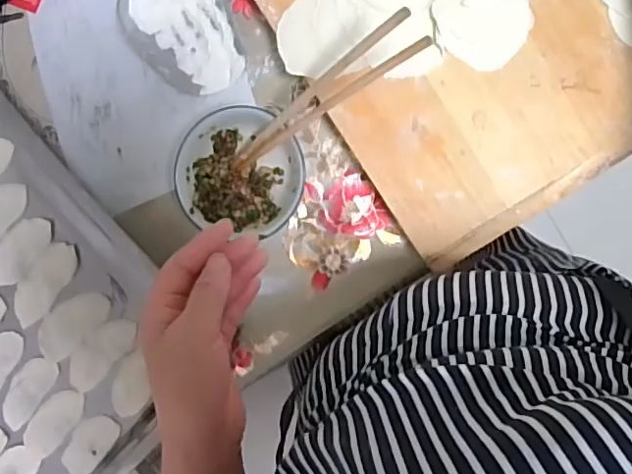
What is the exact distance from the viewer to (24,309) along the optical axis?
0.58 m

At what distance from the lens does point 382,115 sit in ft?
1.67

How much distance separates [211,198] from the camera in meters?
0.55

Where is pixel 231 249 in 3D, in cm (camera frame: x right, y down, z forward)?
(-6.0, 0.8, 42.3)

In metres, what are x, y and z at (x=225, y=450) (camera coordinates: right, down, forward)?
(-0.060, 0.132, 0.359)

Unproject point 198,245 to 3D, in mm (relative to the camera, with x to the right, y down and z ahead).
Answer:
(-81, 5, 409)

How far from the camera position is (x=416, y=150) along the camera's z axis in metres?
0.51

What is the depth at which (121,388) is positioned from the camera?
0.59 m

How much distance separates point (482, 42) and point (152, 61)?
30.3cm

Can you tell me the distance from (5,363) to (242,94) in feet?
1.23

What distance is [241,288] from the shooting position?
435mm

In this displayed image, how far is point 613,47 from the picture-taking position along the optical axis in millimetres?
472

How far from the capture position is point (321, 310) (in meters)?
0.58

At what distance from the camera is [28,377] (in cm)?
58.5
